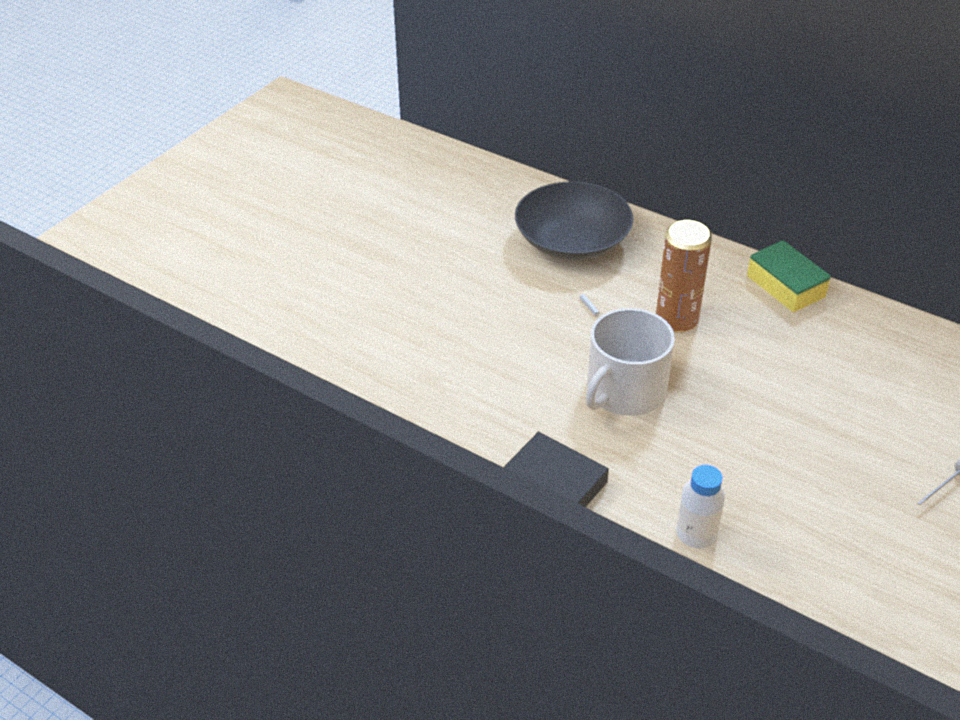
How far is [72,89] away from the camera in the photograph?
302.7cm

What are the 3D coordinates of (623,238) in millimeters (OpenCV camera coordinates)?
(181, -153, 1522)

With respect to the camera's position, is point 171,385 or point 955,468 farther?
point 955,468

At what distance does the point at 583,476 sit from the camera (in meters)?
1.26

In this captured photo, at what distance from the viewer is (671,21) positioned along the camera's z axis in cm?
180.4

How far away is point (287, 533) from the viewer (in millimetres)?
1028

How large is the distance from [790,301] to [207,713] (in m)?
0.86

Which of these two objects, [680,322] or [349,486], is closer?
[349,486]

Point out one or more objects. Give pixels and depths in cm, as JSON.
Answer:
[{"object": "bowl", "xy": [573, 219], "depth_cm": 161.1}, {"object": "bottle", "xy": [701, 507], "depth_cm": 117.6}]

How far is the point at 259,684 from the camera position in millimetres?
1281

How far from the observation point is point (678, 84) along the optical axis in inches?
73.35

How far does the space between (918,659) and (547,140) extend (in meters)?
1.20

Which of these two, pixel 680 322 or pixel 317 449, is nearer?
pixel 317 449

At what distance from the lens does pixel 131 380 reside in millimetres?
1025

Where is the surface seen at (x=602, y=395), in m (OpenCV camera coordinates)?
(0.137, 0.040, 1.344)

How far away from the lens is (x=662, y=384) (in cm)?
134.1

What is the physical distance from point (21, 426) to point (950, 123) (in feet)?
4.11

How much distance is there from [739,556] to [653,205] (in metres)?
0.94
